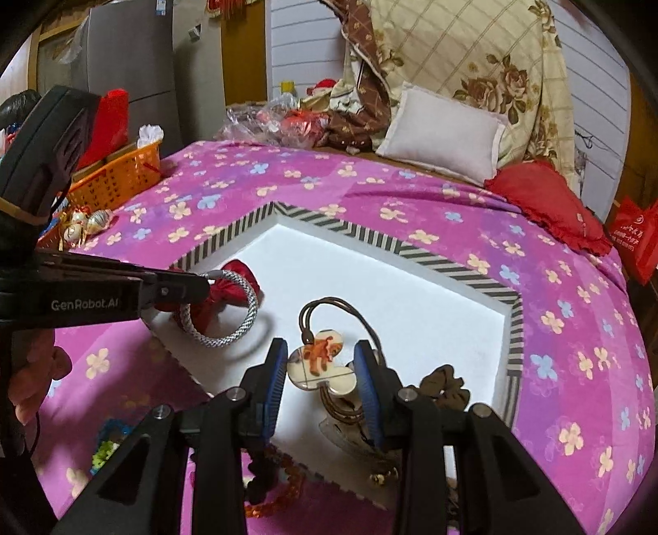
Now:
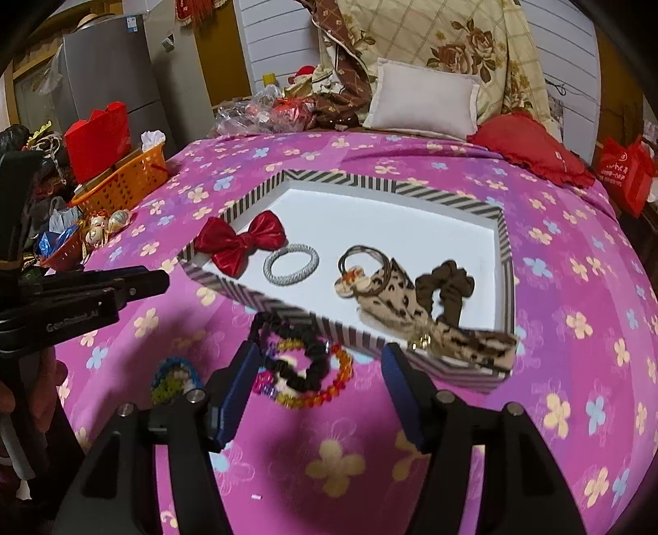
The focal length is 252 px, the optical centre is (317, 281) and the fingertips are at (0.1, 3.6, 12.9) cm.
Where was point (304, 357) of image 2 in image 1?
[247, 470]
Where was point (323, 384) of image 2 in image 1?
[268, 496]
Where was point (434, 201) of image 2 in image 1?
[443, 273]
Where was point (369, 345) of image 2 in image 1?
[323, 479]
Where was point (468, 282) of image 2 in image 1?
[462, 397]
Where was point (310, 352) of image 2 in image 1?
[255, 464]
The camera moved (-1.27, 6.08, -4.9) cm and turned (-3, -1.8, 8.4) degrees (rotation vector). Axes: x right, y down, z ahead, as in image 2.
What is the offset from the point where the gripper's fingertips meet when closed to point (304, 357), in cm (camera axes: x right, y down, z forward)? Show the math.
In image 1: (247, 470)
Lens distortion: too large to triangulate
Depth ≈ 19.0 cm
Right of the camera ≈ -1.0 cm
Down from the camera ≈ 5.9 cm
From the fingertips = (right, down, depth) - fingertips = (-1.0, 5.9, 19.0) - (0.1, 3.6, 12.9) = (-1.1, 2.3, 6.1) cm
Between the fingers? no
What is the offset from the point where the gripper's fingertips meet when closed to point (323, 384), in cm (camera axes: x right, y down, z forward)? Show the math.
In image 1: (268, 496)
Lens distortion: too large to triangulate
Depth ≈ 17.3 cm
Right of the camera ≈ 0.5 cm
Down from the camera ≈ 7.5 cm
From the fingertips = (right, down, depth) - fingertips = (0.5, 7.5, 17.3) - (0.1, 3.6, 12.9) = (0.4, 3.9, 4.4) cm
Between the fingers? no
